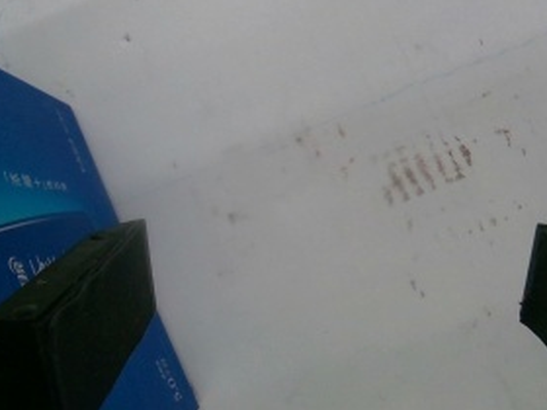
Operator: What is the distance between the camera and the box located at (6, 192)?
Robot: Depth: 20.4 cm.
Operator: Please determine how far apart the box located at (6, 192) and pixel (514, 102) are.
Robot: The distance is about 33.1 cm.
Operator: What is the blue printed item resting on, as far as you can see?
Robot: The blue printed item is on a whitish surface with brown marks.
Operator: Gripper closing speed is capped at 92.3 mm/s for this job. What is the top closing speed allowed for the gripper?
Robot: 92.3 mm/s
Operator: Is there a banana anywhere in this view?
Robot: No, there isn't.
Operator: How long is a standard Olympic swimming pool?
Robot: A standard Olympic swimming pool is 50 metres long.
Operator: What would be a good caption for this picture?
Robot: A gripper's dark fingers hover over a scuffed, pale surface.
